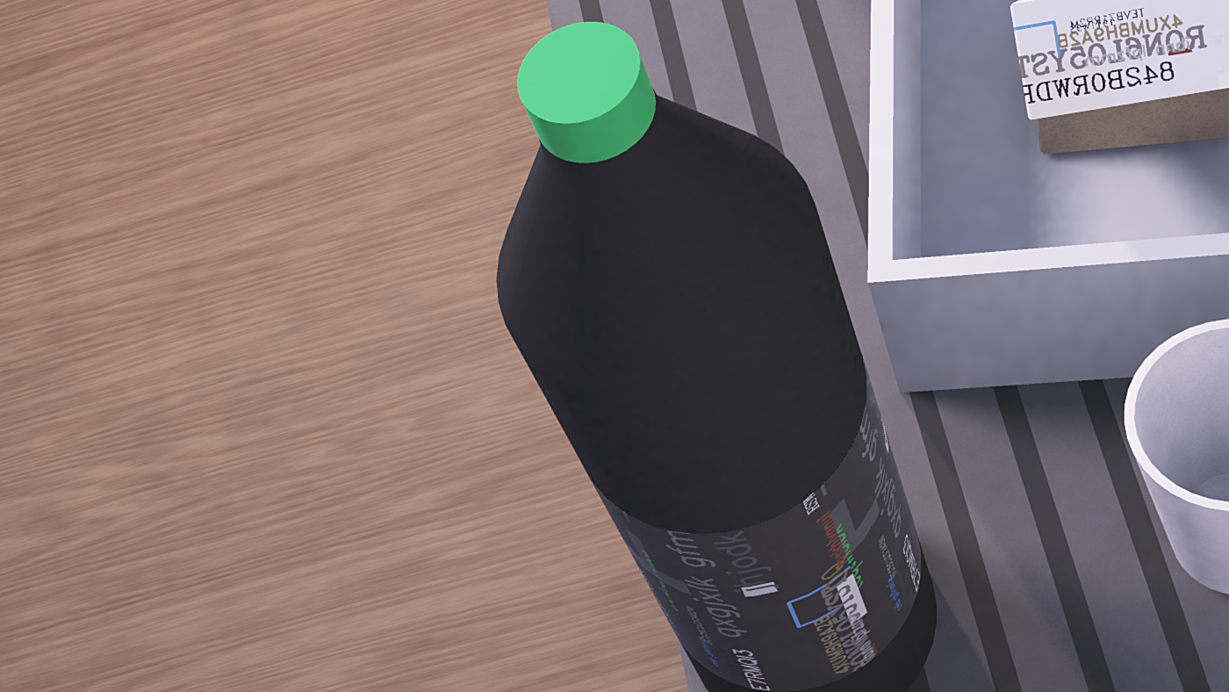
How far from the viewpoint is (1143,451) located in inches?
27.54

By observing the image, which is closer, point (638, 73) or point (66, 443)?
point (638, 73)

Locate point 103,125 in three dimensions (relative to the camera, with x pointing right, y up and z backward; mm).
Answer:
(-416, 180, -1840)

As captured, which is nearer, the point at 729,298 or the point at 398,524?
the point at 729,298

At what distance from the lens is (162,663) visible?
5.118 ft

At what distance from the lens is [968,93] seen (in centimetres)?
88.6

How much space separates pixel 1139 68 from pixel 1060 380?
0.13m

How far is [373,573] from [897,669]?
84.7cm

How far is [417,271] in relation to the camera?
168.1cm

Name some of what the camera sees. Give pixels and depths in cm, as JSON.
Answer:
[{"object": "bottle", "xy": [711, 379], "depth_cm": 57.3}]

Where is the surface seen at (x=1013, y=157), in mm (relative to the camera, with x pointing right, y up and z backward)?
(153, 72, -865)

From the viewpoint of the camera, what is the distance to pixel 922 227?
85.9 centimetres

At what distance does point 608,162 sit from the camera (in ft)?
1.77

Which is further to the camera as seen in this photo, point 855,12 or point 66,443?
point 66,443

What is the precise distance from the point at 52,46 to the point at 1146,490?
1333 millimetres

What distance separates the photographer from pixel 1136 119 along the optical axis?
83.7 cm

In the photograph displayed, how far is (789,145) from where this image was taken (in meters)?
0.90

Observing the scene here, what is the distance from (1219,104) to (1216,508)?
0.662 feet
